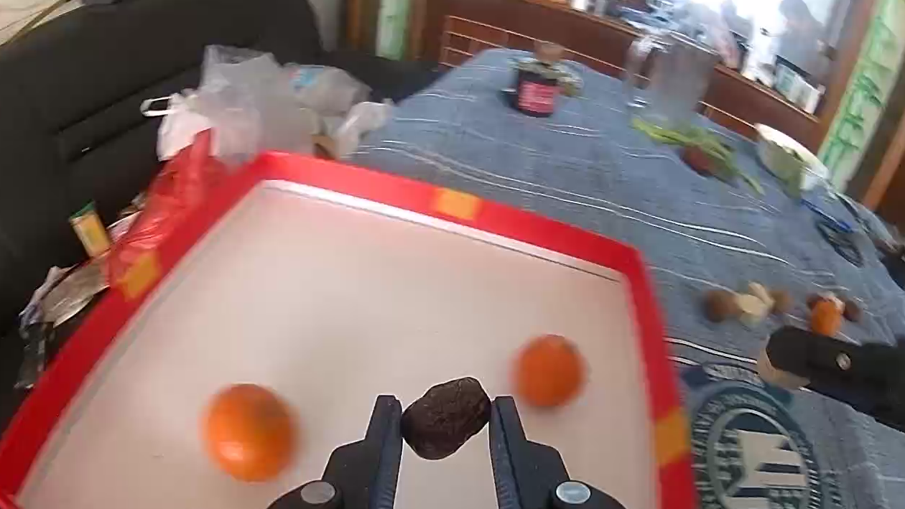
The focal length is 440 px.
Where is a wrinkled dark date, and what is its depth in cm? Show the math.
Location: (451, 412)
Edges: (410, 446), (482, 387)
Apparent size = √((482 - 410)² + (446 - 387)²) = 93 px
Real size ≈ 2.6 cm
Depth = focal length × real size / apparent size = 440 × 2.6 / 93 = 12.3 cm
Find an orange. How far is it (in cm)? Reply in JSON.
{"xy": [248, 425], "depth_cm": 13.1}
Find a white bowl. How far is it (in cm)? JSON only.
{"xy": [791, 163], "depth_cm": 49.6}
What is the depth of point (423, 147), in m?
0.369
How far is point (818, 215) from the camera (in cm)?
48.1
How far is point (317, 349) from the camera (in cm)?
19.8
